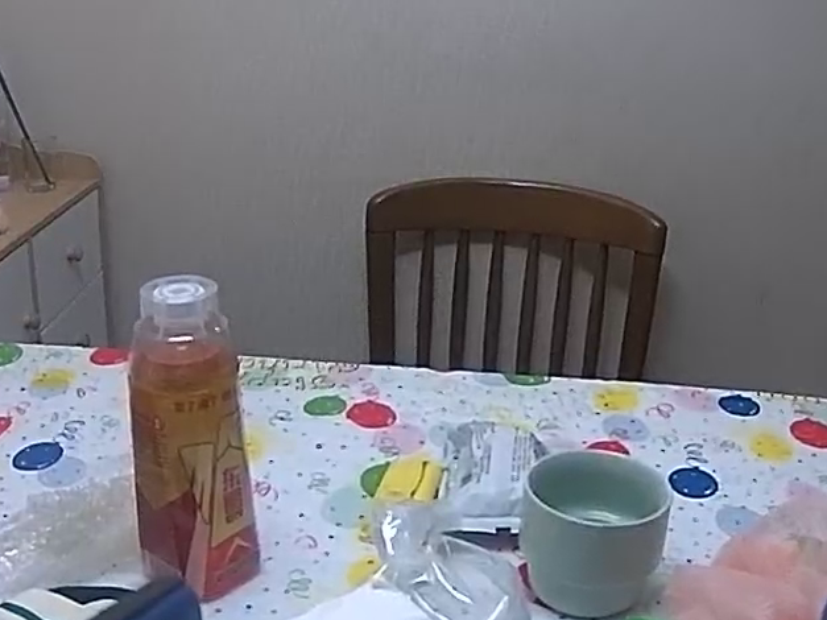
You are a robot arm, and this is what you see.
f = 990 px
In the robot's view, is the pale green cup narrower than 100 millimetres? (Y/N) -> Y.
which way should the pale green cup move sideways to be horizontally centered in the image? one word please. -> Left.
